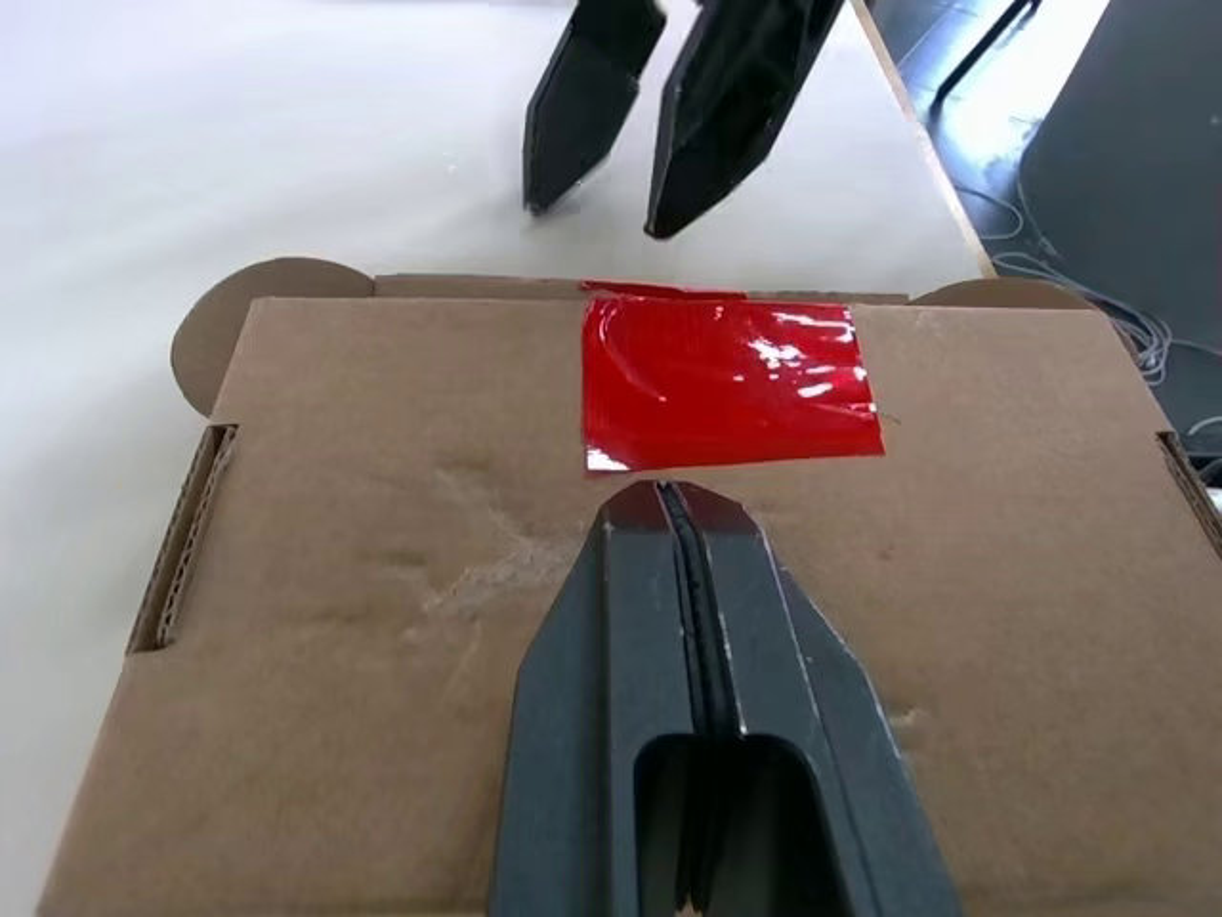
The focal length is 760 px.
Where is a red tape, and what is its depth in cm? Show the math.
Pixel: (730, 379)
Edges: (581, 379), (869, 379)
Span in the image = 869 - 581 = 288 px
Actual span: about 4.8 cm
Depth = focal length * actual span / span in the image = 760 * 4.8 / 288 = 12.7 cm
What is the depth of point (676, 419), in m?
0.116
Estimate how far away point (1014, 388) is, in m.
0.126
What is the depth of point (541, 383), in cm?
11.8
